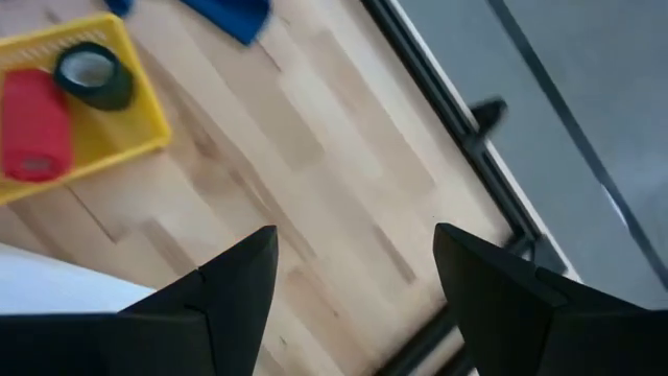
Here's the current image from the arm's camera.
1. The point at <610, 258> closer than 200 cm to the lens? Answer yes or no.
yes
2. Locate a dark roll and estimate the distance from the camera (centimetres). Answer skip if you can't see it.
<94, 76>, 27 cm
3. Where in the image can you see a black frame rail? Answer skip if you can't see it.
<458, 136>
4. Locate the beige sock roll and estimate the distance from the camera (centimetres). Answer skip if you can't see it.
skip
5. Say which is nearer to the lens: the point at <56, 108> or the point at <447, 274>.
point at <447, 274>
